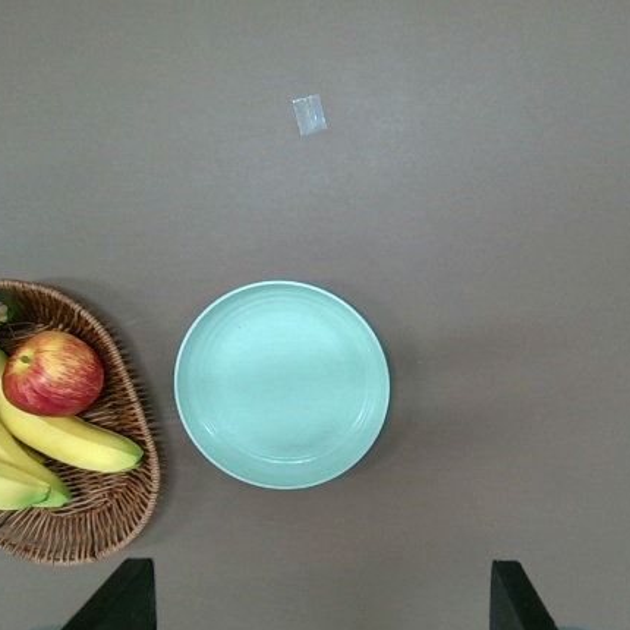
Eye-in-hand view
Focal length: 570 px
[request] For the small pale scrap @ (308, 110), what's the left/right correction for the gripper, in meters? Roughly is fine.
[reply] Left: 0.04 meters.
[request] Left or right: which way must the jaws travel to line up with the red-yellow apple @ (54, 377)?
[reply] Left.
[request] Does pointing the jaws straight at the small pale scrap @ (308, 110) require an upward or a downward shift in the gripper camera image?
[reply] Up.
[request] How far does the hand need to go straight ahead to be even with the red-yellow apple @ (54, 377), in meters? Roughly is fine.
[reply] 0.30 meters.
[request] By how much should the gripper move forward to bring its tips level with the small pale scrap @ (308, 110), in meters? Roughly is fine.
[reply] 0.35 meters.
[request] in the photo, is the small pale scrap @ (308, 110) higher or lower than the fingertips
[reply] Higher.
